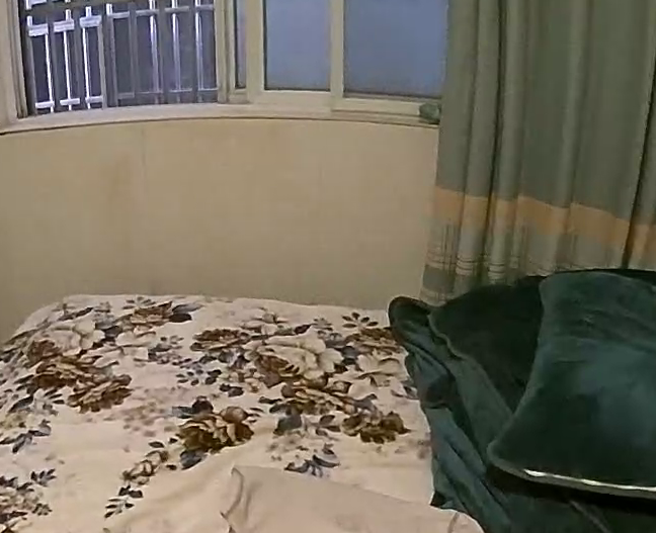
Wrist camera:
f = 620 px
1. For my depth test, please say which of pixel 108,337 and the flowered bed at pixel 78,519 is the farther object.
pixel 108,337
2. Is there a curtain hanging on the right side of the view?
Yes, there is
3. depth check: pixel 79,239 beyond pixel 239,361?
Yes.
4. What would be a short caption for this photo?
Floral bed beneath a window
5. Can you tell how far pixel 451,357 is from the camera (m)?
1.26
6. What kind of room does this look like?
A bedroom
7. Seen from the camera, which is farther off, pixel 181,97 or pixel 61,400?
pixel 181,97
